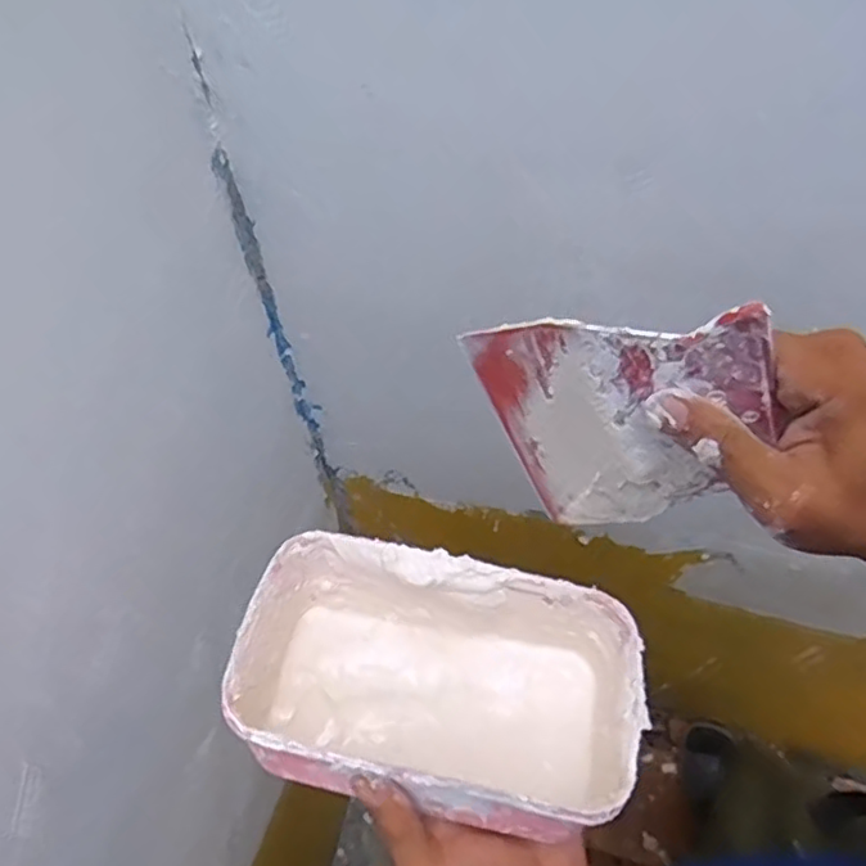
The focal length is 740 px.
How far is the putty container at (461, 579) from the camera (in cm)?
37.3
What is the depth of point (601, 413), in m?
0.293
